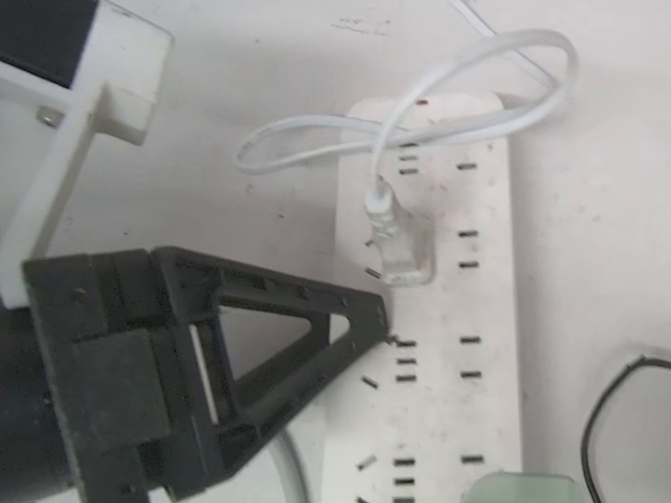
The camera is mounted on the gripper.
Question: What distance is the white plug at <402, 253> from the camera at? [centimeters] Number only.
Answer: 22.1

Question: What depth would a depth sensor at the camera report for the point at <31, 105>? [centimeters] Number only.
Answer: 17.9

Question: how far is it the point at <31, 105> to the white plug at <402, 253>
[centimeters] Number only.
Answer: 12.6

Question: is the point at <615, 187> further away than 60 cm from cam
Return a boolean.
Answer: False

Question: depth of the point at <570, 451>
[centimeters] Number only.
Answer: 19.8

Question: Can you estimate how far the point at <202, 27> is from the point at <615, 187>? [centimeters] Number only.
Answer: 23.9

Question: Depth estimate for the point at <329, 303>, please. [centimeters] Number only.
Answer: 20.5

